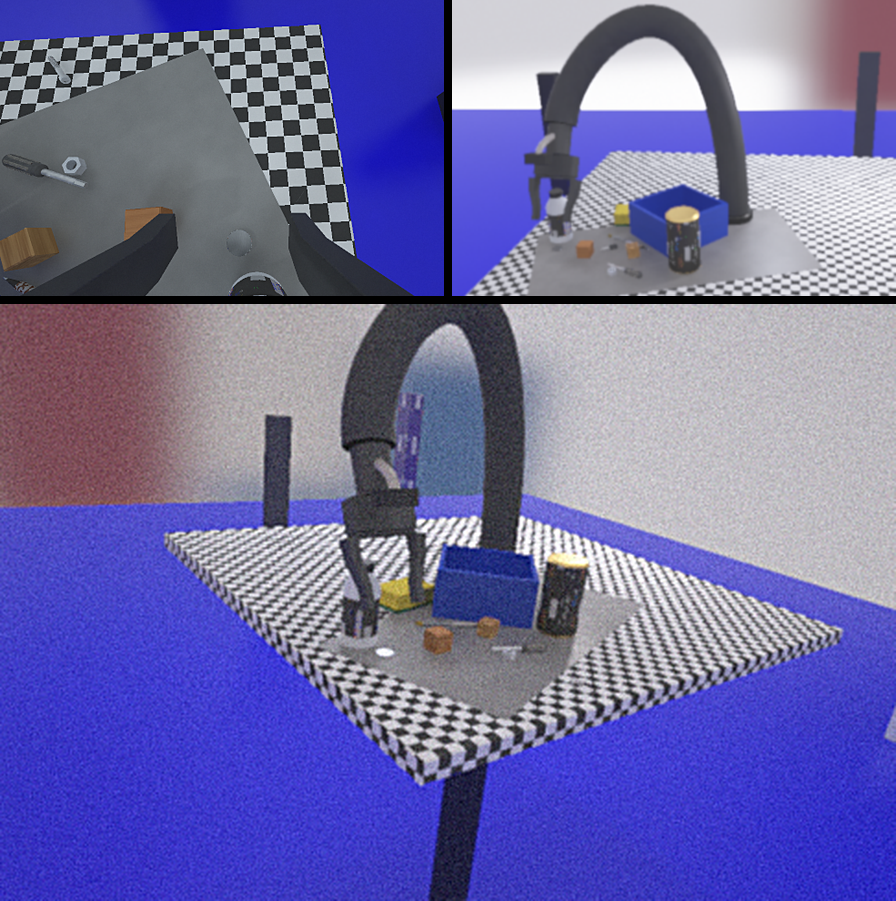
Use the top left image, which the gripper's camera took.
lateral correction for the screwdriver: Left.
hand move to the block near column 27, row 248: 16.8 cm left / 3.5 cm down / 3.8 cm forward.
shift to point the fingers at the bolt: 19.7 cm left / 12.0 cm up.
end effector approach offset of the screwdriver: 8.1 cm.
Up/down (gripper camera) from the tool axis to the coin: Down.
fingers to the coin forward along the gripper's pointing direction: 6.0 cm.
